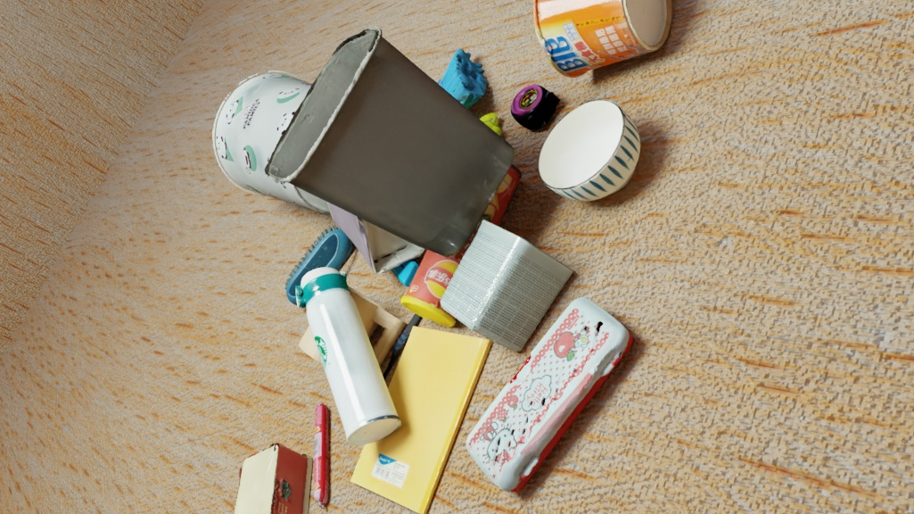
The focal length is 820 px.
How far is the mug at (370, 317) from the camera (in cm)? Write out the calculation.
Edge pixels: (298, 345), (405, 324)
True size parallel to the image plane ≈ 14.7 cm
Size in the image = √((405 - 298)² + (345 - 324)²) = 109 px
Distance = focal length · true size / size in the image = 820 · 14.7 / 109 = 110.6 cm
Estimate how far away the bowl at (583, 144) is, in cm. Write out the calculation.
Edge pixels: (540, 150), (640, 150)
True size parallel to the image plane ≈ 11.2 cm
Size in the image = 640 - 540 = 100 px
Distance = focal length · true size / size in the image = 820 · 11.2 / 100 = 91.8 cm
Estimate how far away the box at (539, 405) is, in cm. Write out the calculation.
Edge pixels: (610, 314), (485, 475)
True size parallel to the image plane ≈ 20.2 cm
Size in the image = √((610 - 485)² + (475 - 314)²) = 204 px
Distance = focal length · true size / size in the image = 820 · 20.2 / 204 = 81.2 cm
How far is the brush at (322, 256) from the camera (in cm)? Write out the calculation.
Edge pixels: (345, 234), (288, 300)
True size parallel to the image plane ≈ 13.6 cm
Size in the image = √((345 - 288)² + (300 - 234)²) = 87 px
Distance = focal length · true size / size in the image = 820 · 13.6 / 87 = 128.2 cm
